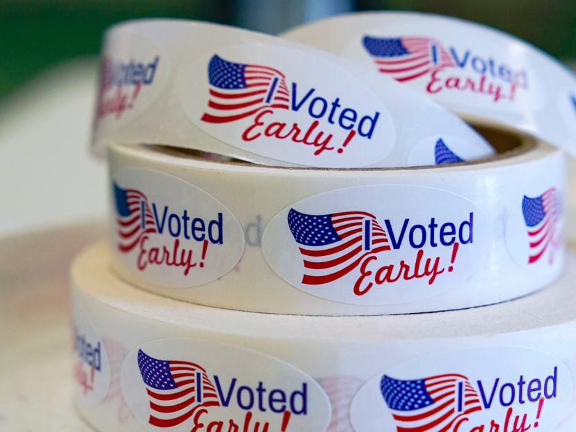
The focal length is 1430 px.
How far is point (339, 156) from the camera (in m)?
0.320
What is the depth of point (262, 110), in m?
0.318
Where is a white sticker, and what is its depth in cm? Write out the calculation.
Position in the image: (377, 243)
Edge pixels: (263, 249), (491, 240)
Apparent size = √((491 − 263)² + (249 − 240)²) = 228 px
Real size ≈ 5.0 cm
Distance = focal length × real size ÷ apparent size = 1430 × 5.0 ÷ 228 = 31.4 cm
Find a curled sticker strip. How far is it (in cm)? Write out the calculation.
Position in the image: (262, 102)
Edge pixels: (103, 71), (486, 143)
Apparent size = √((486 − 103)² + (143 − 71)²) = 390 px
Real size ≈ 8.8 cm
Distance = focal length × real size ÷ apparent size = 1430 × 8.8 ÷ 390 = 32.3 cm
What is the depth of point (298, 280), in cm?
31.4
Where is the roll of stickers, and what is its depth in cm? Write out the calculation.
Position in the image: (337, 232)
Edge pixels: (109, 225), (562, 235)
Apparent size = √((562 − 109)² + (235 − 225)²) = 453 px
Real size ≈ 10.0 cm
Distance = focal length × real size ÷ apparent size = 1430 × 10.0 ÷ 453 = 31.6 cm
